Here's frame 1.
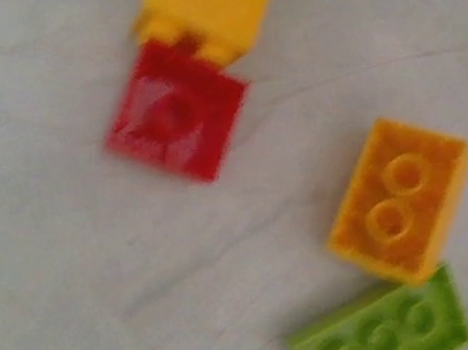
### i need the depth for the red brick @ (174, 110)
approx. 165 millimetres

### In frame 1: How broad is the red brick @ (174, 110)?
approx. 32 millimetres

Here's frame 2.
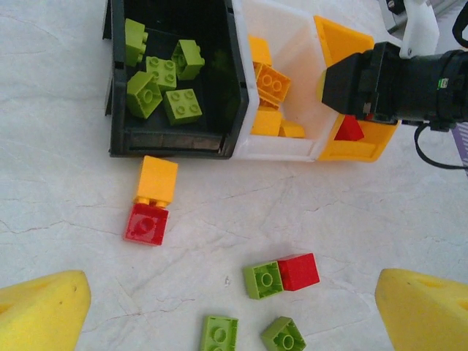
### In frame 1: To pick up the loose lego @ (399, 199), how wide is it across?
approx. 35 millimetres

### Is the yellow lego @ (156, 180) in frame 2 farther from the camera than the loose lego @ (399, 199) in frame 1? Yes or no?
yes

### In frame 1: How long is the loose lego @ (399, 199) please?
approx. 49 millimetres

